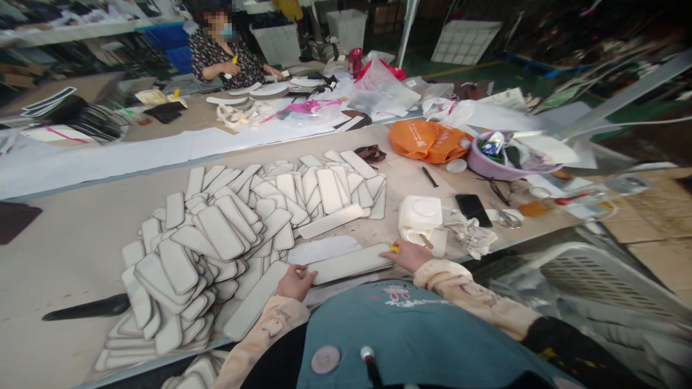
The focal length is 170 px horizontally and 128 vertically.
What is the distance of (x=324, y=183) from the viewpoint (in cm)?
63.2

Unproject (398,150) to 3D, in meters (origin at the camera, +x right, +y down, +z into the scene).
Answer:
(0.262, -0.298, 0.767)

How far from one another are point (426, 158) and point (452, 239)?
1.469ft

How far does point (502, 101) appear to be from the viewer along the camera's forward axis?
1.08 meters

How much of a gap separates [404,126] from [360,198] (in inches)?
19.48

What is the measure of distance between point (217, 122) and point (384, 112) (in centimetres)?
101.2

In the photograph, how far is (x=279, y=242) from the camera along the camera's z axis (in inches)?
21.87

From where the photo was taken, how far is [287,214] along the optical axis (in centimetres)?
57.7

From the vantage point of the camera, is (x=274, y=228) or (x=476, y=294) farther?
(x=274, y=228)

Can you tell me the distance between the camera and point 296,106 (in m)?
1.00

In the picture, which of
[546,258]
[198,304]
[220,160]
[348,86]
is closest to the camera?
[198,304]

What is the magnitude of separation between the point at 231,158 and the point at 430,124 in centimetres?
98.7

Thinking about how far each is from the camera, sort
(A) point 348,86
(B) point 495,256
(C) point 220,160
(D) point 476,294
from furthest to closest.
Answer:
(A) point 348,86, (B) point 495,256, (C) point 220,160, (D) point 476,294

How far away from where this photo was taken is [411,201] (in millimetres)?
525

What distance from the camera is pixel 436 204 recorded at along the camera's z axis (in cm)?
50.8

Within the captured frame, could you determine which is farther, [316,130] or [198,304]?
[316,130]

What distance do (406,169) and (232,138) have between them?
37.95 inches

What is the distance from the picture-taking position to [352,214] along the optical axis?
1.967ft

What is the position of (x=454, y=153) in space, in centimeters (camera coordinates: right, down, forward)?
(46.8, -25.1, 68.7)

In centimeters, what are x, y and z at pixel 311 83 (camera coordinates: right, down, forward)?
(-22.0, -113.3, 122.5)

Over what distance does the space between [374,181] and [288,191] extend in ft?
1.13

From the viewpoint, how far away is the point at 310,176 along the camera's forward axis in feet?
2.13

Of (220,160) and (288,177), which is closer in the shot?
(288,177)
